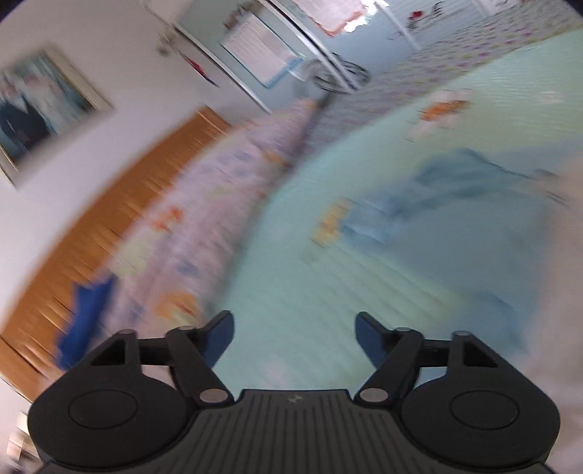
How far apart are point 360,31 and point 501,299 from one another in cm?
218.2

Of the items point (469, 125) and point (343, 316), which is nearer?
point (343, 316)

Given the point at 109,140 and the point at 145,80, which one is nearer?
the point at 109,140

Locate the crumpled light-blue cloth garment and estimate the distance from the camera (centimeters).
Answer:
[448,193], 25.7 centimeters

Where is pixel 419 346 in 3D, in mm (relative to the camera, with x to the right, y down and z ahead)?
(46, 35, 87)

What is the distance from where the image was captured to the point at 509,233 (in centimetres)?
17.3

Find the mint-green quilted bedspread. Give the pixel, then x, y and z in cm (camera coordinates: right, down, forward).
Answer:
(313, 292), at (2.2, 4.8, 31.1)

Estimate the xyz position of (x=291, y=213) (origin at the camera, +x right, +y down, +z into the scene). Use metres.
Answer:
(-0.005, -0.069, 0.512)

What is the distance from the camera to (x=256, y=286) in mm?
416

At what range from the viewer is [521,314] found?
13.1cm

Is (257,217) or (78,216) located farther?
(78,216)

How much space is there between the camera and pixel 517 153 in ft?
0.681

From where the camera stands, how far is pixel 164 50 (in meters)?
1.475

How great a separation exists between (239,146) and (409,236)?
28.17 inches

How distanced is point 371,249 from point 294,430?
0.853 ft

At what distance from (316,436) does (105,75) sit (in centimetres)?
193.0

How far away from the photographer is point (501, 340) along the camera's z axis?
13.2cm

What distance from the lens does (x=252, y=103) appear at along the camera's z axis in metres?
2.071

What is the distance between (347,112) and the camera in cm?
80.5
